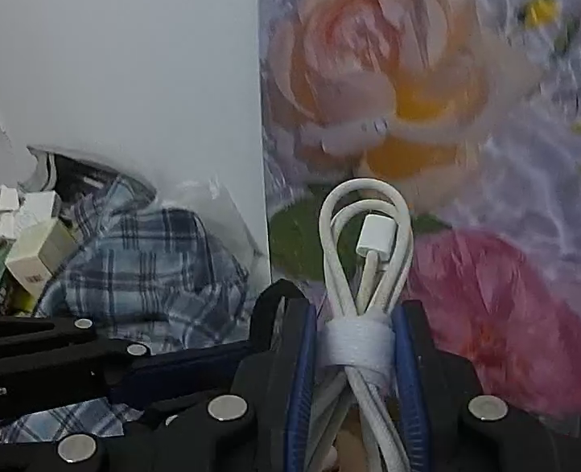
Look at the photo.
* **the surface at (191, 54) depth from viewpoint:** 43.9 centimetres
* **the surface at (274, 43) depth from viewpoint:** 34.4 centimetres
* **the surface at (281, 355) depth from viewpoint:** 10.2 centimetres
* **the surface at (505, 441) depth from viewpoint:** 7.0 centimetres
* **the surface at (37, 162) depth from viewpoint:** 64.3 centimetres
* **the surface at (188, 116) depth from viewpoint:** 48.8 centimetres
